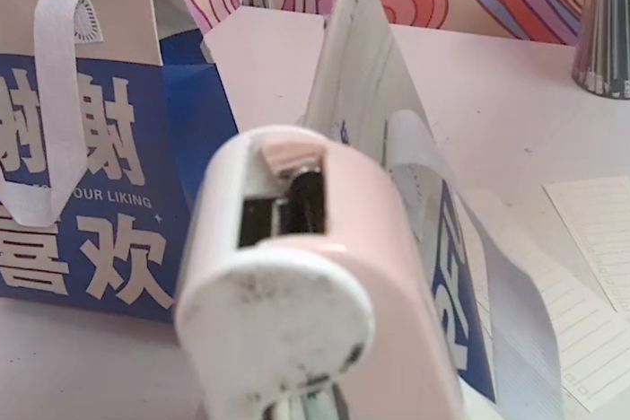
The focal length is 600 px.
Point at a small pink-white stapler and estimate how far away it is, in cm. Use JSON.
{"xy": [305, 301], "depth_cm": 8.3}
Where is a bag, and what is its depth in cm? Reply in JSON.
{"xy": [72, 121], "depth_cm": 34.3}
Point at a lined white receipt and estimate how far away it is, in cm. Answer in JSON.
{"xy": [610, 353], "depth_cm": 38.6}
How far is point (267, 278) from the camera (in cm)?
8.1
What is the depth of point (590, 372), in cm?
37.6
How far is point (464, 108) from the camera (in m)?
0.623
